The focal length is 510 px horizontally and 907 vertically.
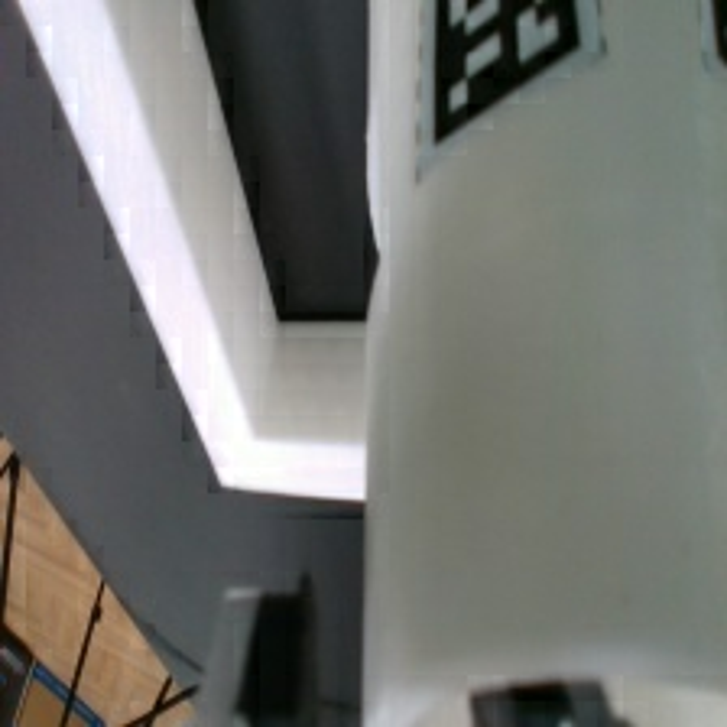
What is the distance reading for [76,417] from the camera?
0.250 meters

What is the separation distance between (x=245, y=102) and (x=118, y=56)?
42 millimetres

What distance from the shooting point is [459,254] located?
0.066 meters

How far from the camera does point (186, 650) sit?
14.92 inches

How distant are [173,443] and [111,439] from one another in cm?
3.4

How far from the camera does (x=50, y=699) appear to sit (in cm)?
321.4

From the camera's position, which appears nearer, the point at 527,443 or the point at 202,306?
the point at 527,443

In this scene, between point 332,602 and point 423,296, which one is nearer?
point 423,296

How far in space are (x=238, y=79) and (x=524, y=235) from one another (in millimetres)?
110

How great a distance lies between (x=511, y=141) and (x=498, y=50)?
1.1cm

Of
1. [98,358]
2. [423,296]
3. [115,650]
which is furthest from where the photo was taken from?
[115,650]

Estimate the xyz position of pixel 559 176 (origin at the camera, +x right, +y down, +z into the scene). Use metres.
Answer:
(0.023, -0.012, 0.061)

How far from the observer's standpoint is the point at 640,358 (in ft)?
0.171

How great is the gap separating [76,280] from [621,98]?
20.2 cm

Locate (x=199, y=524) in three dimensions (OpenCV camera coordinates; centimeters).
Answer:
(-9.3, 5.1, 28.2)

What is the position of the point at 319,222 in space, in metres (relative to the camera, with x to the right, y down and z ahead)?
(-0.016, -0.025, 0.169)

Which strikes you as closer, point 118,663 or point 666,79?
point 666,79

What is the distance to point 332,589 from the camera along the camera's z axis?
0.292 m

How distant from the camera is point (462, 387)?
2.37 inches

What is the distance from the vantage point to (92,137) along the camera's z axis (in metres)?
0.124

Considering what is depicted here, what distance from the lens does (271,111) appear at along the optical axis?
0.152 m

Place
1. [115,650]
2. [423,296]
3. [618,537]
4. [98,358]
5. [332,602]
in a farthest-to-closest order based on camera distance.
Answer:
[115,650] → [332,602] → [98,358] → [423,296] → [618,537]

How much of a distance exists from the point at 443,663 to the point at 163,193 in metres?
0.107
